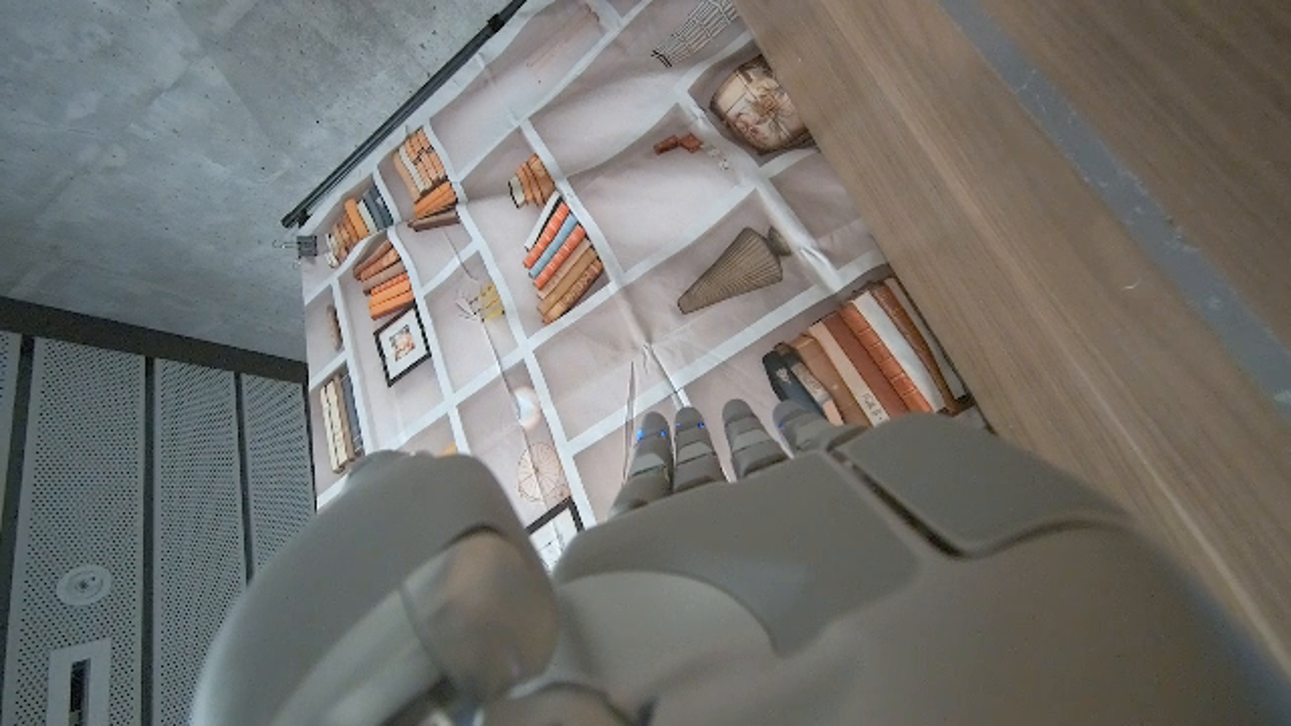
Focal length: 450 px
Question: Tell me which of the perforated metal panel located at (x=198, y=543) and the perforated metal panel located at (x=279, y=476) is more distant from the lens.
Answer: The perforated metal panel located at (x=279, y=476) is deeper.

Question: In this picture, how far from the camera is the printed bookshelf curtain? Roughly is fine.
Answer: Depth: 60 centimeters.

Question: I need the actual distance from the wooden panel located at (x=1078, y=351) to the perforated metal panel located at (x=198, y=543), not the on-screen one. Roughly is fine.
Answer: That's roughly 160 centimeters.

